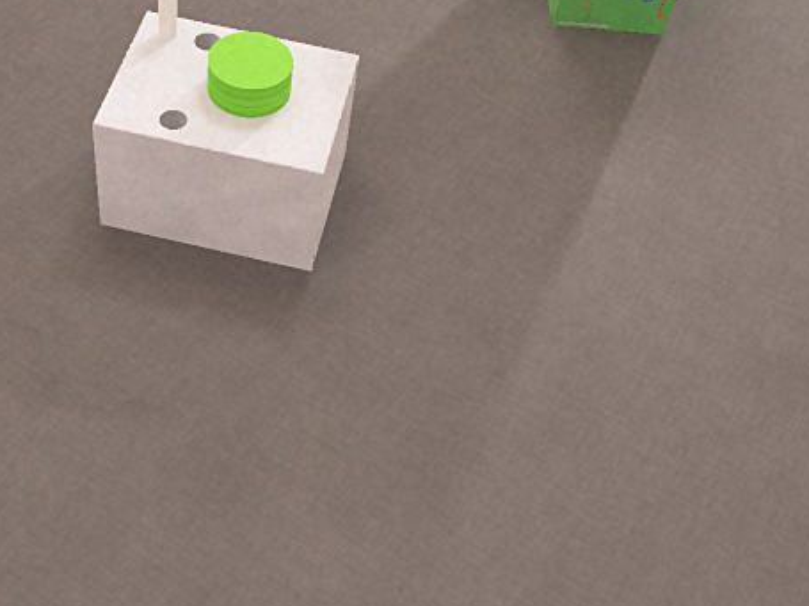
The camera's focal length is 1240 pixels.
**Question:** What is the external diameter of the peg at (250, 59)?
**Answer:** 0.04 m

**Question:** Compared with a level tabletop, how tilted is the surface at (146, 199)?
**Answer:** 90°

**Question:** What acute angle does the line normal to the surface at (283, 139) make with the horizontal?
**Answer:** 90°

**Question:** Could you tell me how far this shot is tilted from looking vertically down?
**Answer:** 38°

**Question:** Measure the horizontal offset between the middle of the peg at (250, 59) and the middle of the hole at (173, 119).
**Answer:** 0.04 m

